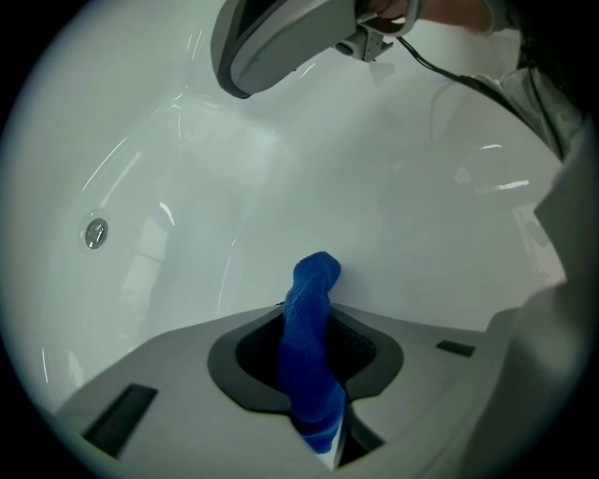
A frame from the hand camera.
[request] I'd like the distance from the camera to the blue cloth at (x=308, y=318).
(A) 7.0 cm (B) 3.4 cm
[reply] (A)
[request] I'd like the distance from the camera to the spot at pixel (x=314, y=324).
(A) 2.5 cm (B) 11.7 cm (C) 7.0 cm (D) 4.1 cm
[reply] (C)
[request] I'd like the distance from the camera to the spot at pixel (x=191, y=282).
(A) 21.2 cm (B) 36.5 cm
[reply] (A)
